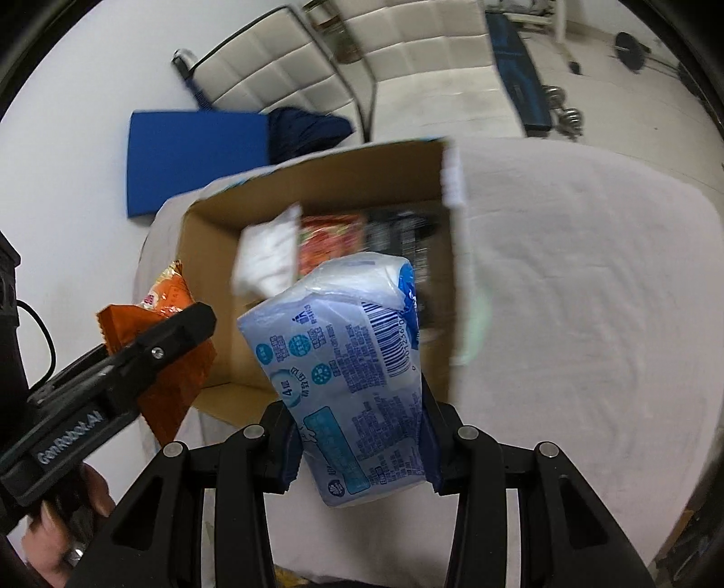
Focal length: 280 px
> Which of the two, point <208, 219> or point <457, 367>, is further from the camera?
point <208, 219>
> Can you measure point <550, 171> to point <348, 272>? [cm] Leave out the unit.
30.3
> What distance separates point <348, 272> from the camera? [cm] Leave out the unit.
8.6
> Depth estimate for point <327, 391>, please. [cm] Leave out the unit.
8.2
> How far is point <550, 171> from me, looking through this camera? [cm] Leave out the unit.
23.4
